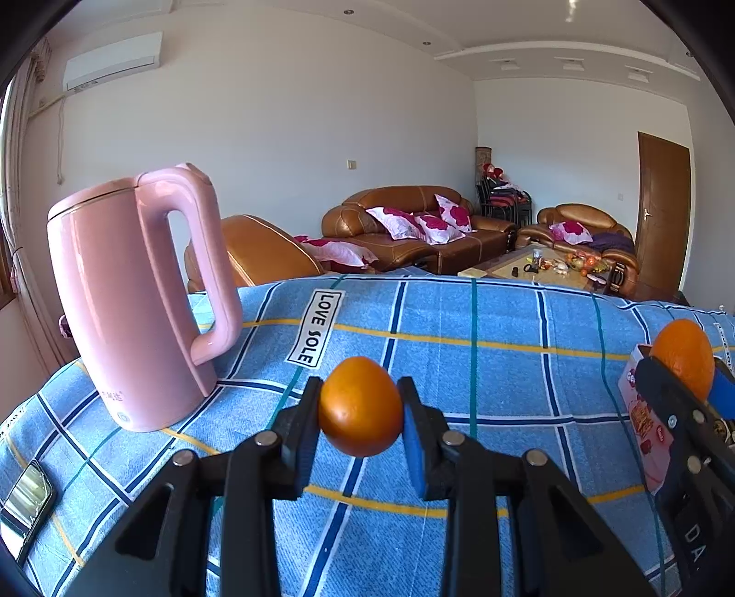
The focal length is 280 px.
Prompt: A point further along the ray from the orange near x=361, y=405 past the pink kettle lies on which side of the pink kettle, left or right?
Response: left

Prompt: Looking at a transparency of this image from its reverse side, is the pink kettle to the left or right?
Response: right

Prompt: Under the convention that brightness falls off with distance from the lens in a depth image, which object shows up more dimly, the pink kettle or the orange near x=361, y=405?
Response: the pink kettle

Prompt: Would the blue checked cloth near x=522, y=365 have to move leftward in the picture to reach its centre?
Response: yes

